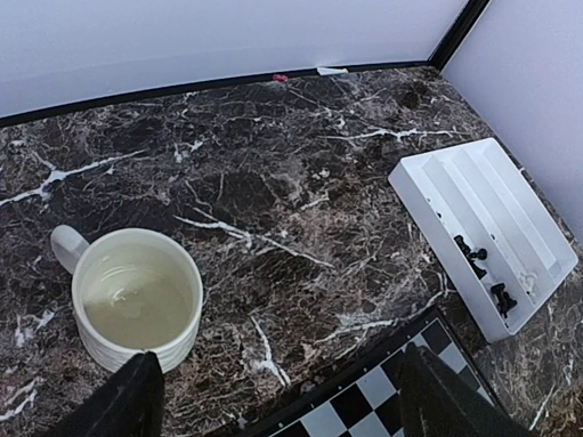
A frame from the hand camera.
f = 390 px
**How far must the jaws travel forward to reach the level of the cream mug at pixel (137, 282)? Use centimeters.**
16.7 centimeters.

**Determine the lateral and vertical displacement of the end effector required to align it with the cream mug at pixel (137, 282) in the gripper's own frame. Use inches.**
Left by 4.4 inches and down by 4.7 inches.

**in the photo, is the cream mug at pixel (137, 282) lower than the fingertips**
No.

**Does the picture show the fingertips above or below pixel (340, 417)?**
Above.

